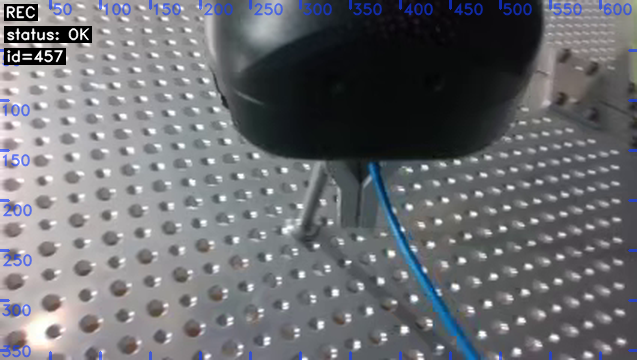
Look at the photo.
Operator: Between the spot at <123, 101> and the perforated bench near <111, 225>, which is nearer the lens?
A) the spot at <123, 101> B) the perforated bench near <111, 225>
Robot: B
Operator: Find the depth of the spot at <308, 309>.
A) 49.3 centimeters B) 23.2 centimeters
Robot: B
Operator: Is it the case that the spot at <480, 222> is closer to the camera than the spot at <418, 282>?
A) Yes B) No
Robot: B
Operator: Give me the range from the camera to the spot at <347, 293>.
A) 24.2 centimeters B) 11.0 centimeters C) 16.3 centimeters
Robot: A
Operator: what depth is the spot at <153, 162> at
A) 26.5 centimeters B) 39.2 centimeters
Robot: A
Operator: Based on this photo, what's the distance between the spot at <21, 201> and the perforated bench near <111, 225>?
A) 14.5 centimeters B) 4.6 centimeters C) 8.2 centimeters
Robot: B
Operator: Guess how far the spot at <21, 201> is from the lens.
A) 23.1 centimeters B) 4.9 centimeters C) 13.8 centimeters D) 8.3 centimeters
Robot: A
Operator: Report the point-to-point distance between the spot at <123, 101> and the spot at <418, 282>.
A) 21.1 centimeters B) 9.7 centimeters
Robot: A
